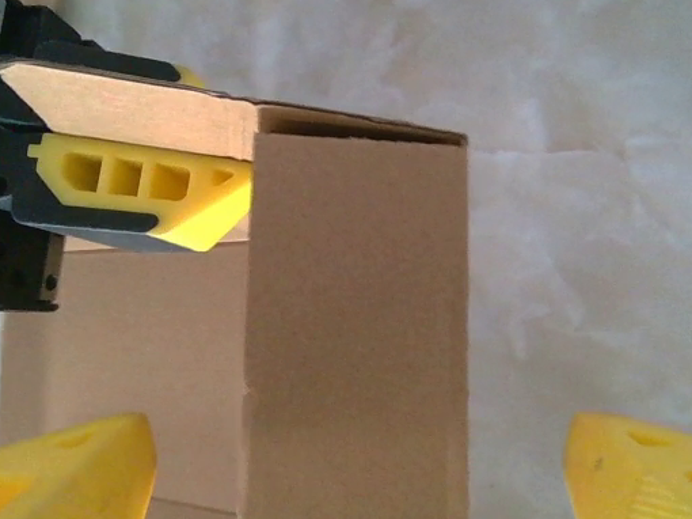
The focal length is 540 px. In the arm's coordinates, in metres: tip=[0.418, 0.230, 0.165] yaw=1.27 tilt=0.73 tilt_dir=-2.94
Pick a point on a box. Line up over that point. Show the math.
Box: pixel (292, 358)
Where the gripper would land: (360, 440)
Offset right in the picture: about -0.005 m
Offset up in the picture: about 0.014 m
Picture right, in the arm's axes = (cos(yaw), sin(yaw)) = (cos(1.27), sin(1.27)) = (0.296, 0.955)
Picture up, in the arm's axes = (-sin(yaw), cos(yaw)) = (-0.955, 0.296)
Move = offset right * picture right + offset up * picture up = -0.005 * (0.296, 0.955) + 0.014 * (-0.955, 0.296) = (-0.015, -0.001) m
Target = tip + move = (0.418, 0.230) + (-0.015, -0.001) = (0.403, 0.229) m
Distance to move = sqrt((-0.015)^2 + (-0.001)^2) = 0.015 m
Already lined up (within 0.02 m)? 0.015 < 0.02, so yes
